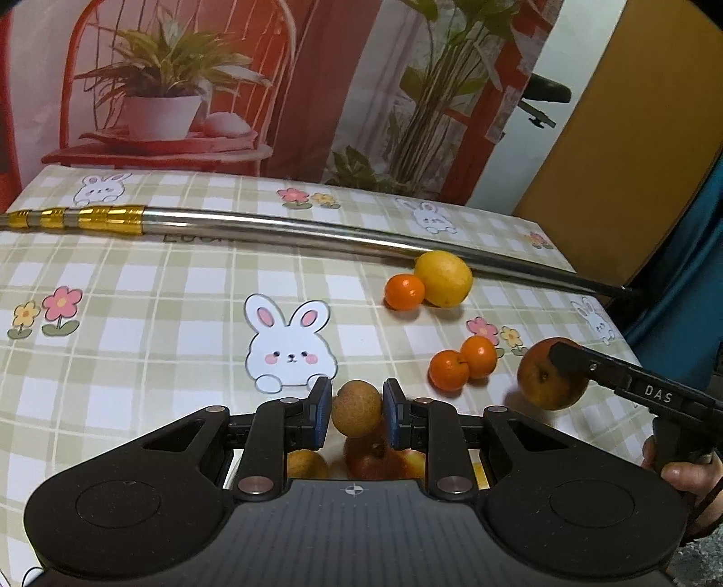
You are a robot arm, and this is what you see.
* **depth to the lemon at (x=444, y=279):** 13.1 in
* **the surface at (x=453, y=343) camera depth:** 13.3 in
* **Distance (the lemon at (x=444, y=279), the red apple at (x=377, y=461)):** 8.2 in
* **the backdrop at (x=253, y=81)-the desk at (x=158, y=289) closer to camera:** the desk
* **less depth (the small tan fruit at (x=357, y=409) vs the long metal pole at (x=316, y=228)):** the small tan fruit
